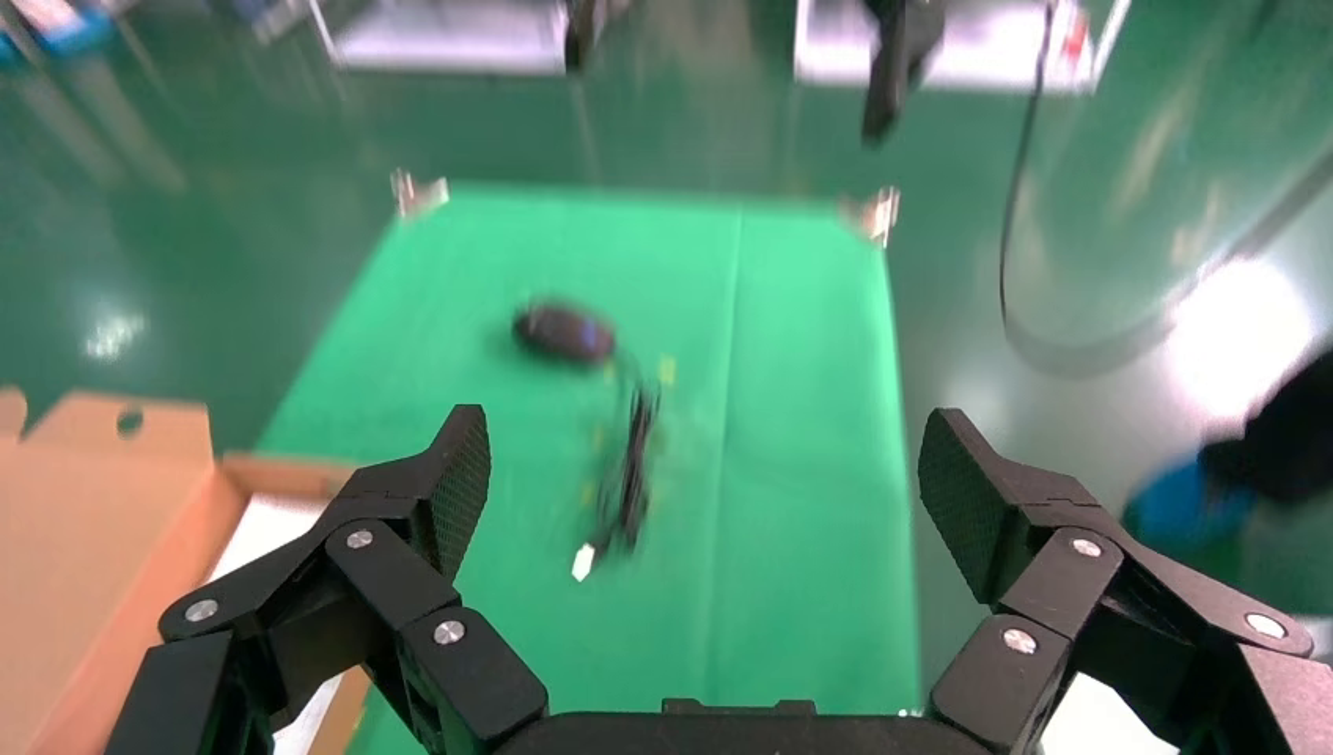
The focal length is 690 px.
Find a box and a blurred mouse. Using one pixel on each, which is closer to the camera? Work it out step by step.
Box: at (110, 504), depth ≈ 50.1 cm
Blurred mouse: at (563, 331), depth ≈ 62.2 cm
Compare the depths: 50.1 < 62.2
Closer to the camera: box
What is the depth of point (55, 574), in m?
0.467
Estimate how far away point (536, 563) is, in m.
0.522
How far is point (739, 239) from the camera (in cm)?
72.4
